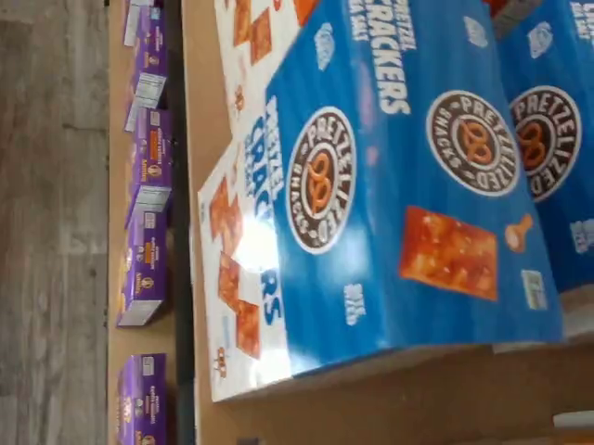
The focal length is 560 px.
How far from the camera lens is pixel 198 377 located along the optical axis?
34.8cm

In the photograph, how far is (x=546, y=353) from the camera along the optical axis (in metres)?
0.452

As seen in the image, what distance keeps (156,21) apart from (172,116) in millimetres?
584

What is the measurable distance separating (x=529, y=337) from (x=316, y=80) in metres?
0.123

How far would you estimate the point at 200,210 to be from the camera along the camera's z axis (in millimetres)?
378

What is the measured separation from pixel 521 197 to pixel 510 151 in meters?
0.018

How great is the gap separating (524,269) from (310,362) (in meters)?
0.084

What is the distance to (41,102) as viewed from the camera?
1.123 m

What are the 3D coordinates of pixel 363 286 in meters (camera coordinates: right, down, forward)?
(0.019, 0.017, 0.180)

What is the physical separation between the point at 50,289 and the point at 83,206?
0.564 ft

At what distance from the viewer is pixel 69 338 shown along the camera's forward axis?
987mm

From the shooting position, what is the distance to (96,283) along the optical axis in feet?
3.407

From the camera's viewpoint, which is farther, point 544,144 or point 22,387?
point 22,387

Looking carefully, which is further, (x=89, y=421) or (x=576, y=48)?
(x=89, y=421)

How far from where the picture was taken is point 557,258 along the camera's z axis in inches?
9.98

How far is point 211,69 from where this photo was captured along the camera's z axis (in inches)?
16.95

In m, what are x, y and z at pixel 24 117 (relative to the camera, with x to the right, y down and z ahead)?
(-0.547, -0.225, 1.100)

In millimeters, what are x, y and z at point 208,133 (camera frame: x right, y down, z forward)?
(-71, -72, 409)

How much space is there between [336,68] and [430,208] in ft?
0.220

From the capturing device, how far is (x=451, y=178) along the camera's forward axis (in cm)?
18.8

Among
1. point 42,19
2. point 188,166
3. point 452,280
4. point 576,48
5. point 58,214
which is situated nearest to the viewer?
point 452,280

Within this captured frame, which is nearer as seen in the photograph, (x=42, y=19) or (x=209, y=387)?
(x=209, y=387)

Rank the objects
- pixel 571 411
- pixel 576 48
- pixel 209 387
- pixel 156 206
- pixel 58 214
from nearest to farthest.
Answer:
pixel 576 48, pixel 209 387, pixel 571 411, pixel 156 206, pixel 58 214
